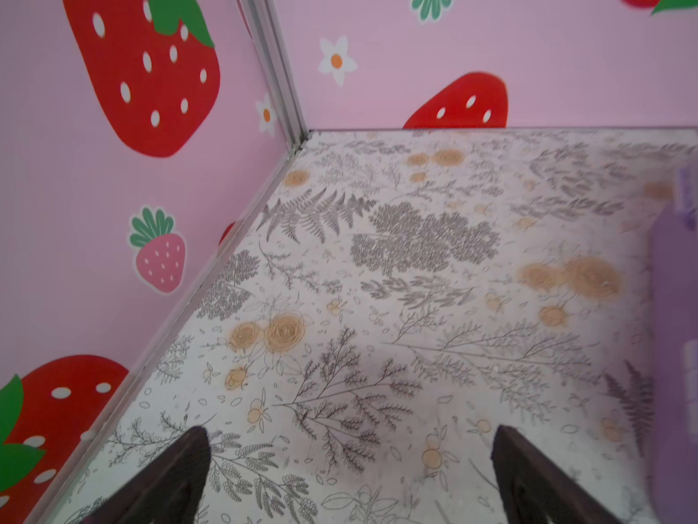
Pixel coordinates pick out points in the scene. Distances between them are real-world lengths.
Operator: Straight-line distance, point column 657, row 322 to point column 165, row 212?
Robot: 18.7 in
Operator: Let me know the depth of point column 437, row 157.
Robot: 16.1 in
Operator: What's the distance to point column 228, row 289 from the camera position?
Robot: 12.8 in
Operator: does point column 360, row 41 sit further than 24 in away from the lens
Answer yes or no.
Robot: no
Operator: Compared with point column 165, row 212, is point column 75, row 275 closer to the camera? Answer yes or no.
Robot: yes
